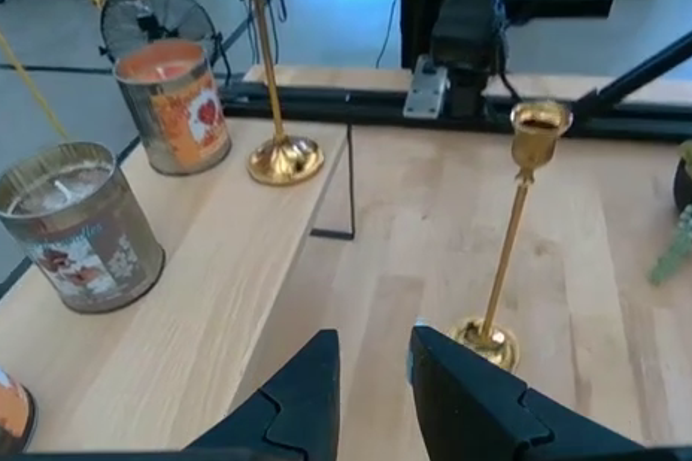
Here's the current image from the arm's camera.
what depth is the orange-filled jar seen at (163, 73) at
38.6 centimeters

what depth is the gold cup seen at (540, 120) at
28.0 centimeters

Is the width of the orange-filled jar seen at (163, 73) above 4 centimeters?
yep

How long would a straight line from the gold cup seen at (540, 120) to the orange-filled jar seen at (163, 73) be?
28.5 centimeters

